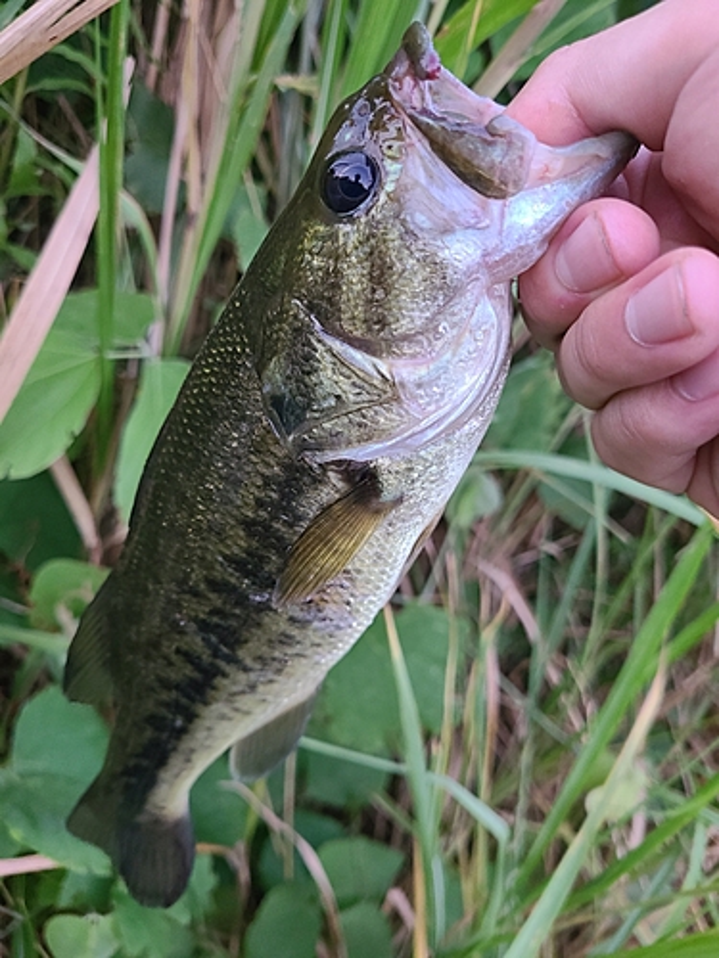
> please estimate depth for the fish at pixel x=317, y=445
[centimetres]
Approximately 22.9 centimeters.
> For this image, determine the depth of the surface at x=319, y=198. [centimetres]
Approximately 21.7 centimeters.
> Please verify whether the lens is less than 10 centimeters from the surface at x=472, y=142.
No.
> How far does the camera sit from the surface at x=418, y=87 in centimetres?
Approximately 20.7 centimeters.
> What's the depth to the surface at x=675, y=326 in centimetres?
Approximately 20.3 centimeters.
